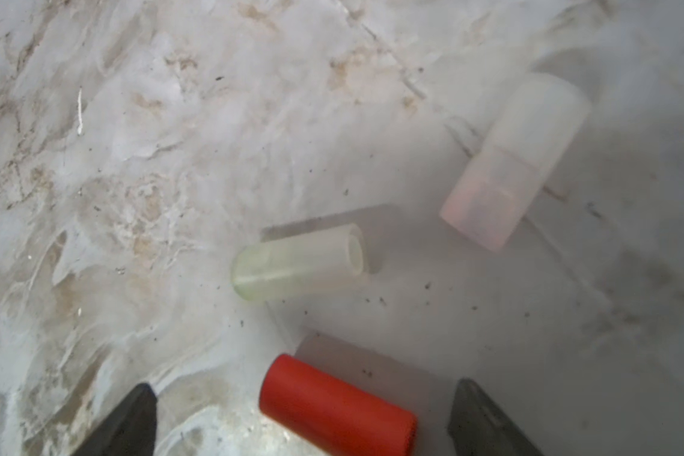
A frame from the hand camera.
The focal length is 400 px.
Input: distance gripper fingertips→the red cap at column 339, row 423? I need it in centimetres.
Output: 0.9 cm
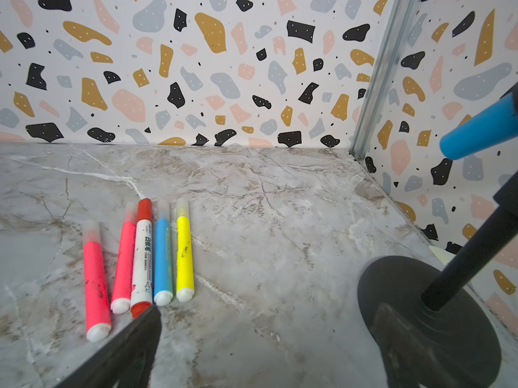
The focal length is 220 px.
Input: distance gripper fingertips→the mic stand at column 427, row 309? I need it in centimetres.
Output: 17.9 cm
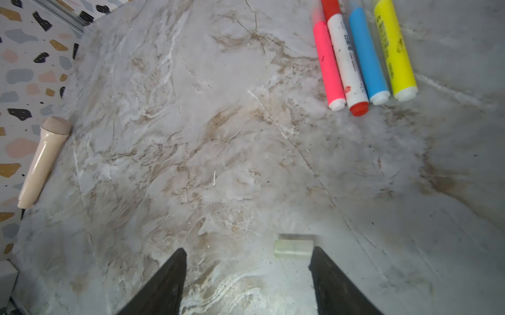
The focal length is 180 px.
Input: distance gripper fingertips→the small translucent pen cap at column 294, row 248? I need it in centimetres.
Output: 8.5 cm
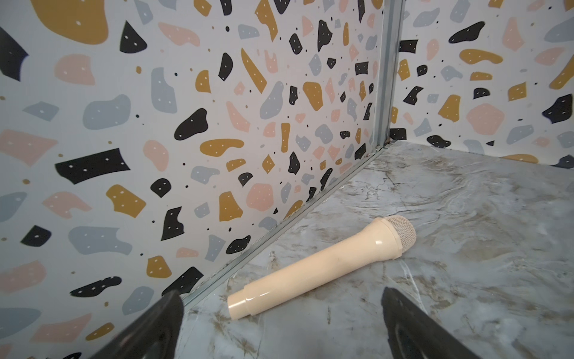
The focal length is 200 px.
Input: distance gripper fingertips→the beige microphone-shaped stick? I need it in centimetres.
Output: 14.6 cm
